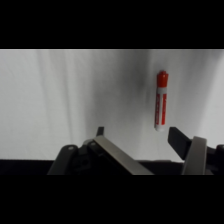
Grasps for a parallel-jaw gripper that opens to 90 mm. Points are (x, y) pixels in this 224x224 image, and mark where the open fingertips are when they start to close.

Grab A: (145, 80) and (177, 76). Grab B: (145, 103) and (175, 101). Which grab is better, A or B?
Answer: B

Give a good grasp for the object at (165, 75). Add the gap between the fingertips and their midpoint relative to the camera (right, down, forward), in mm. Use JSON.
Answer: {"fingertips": [[150, 103], [170, 102]], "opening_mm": 41, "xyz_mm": [99, -22, 250]}

